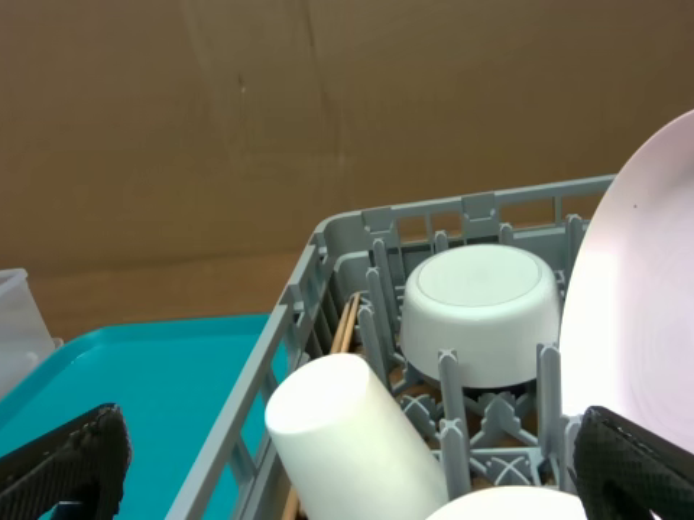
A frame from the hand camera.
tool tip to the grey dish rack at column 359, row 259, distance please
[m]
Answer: 0.376 m
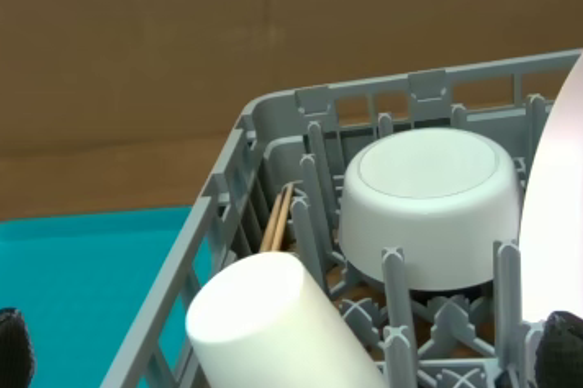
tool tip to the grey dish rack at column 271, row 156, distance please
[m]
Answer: 0.366 m
